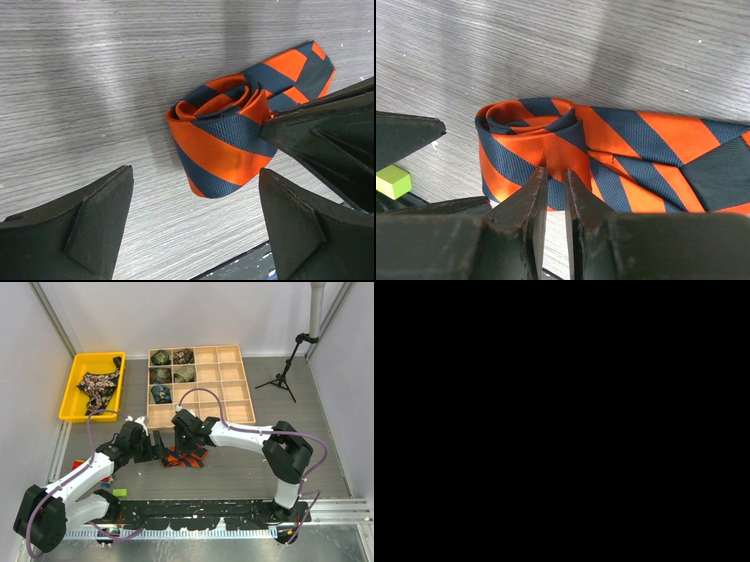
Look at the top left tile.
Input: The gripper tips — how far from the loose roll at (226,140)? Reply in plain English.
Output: The straight-line distance between the gripper tips and the loose roll at (226,140) is 2.6 centimetres.
